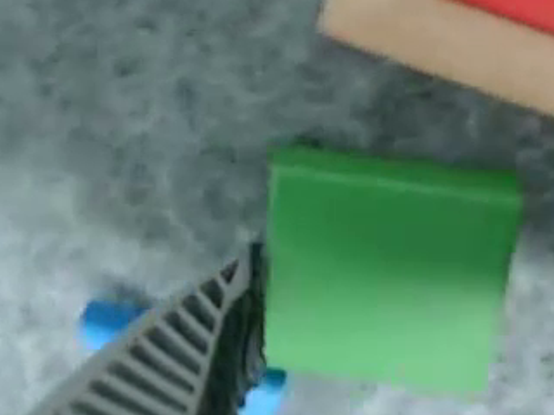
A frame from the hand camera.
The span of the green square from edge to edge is 3.4cm.
